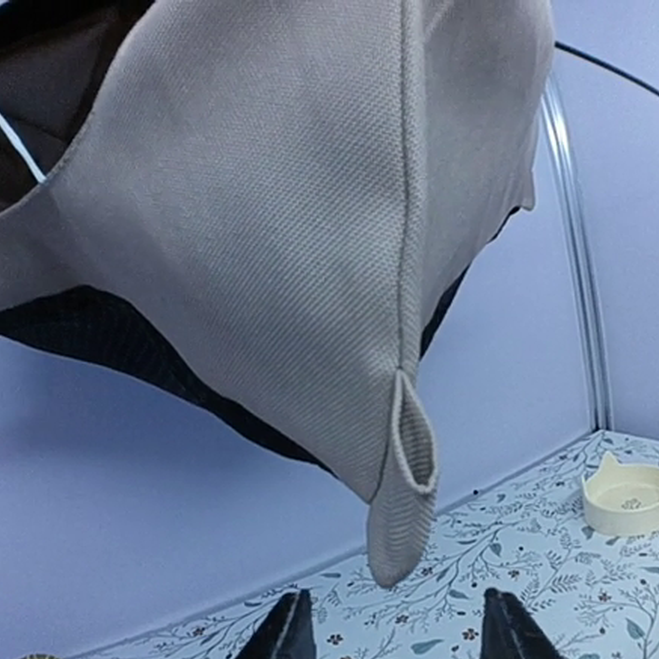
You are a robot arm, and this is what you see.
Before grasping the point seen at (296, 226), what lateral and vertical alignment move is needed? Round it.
Left: 0.02 m and up: 0.07 m
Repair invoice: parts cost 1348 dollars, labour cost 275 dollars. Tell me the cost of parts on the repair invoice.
The parts cost 1348 dollars.
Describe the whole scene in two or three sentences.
A large piece of grey-beige textured fabric with a seam, a looped tab at its lower corner and dark material behind it hangs in the air in front of a plain pale wall. Below it is a surface with a leaf and flower print, with a cream bowl that has a pointed ear-like rim at the right. Two dark gripper fingertips show at the bottom edge.
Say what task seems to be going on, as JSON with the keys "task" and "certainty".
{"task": "possibly reaching for or handling the hanging fabric item by its looped tab", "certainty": "low"}
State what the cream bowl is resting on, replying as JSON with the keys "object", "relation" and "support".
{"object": "cream bowl", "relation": "on", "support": "surface with a leaf and flower print"}
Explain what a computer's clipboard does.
A clipboard temporarily holds copied or cut data so that it can be pasted somewhere else.
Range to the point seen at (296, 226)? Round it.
0.09 m
